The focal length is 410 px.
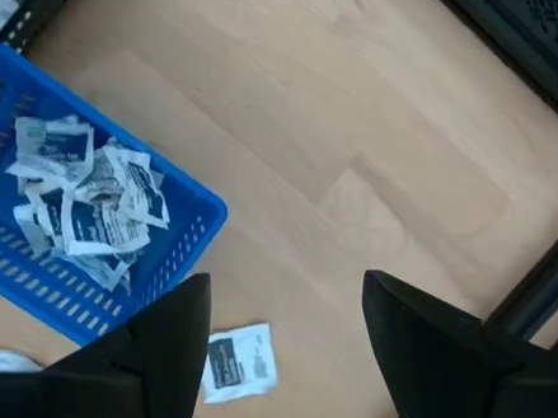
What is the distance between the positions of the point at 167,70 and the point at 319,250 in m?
0.159

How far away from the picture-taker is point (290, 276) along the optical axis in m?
0.291

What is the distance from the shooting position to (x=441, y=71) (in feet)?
0.953

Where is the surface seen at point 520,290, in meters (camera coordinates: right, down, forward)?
(0.175, 0.059, 0.312)

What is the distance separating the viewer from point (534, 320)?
30.2 centimetres

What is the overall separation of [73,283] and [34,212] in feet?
0.173

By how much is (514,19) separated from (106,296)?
321 millimetres

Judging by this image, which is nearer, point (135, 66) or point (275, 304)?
point (135, 66)

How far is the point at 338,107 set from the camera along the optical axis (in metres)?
0.284

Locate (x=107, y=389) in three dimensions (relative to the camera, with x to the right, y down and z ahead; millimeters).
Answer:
(-20, 21, 45)

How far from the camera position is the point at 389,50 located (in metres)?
0.285

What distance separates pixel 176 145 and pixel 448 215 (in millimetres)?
196

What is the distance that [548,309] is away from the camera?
0.987 ft

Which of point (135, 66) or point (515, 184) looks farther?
point (515, 184)

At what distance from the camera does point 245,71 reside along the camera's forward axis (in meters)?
0.273

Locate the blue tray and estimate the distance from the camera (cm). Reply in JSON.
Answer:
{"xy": [55, 228], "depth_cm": 22.5}

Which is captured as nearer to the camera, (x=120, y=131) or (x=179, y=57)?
(x=120, y=131)

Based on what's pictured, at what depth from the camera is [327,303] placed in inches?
11.66
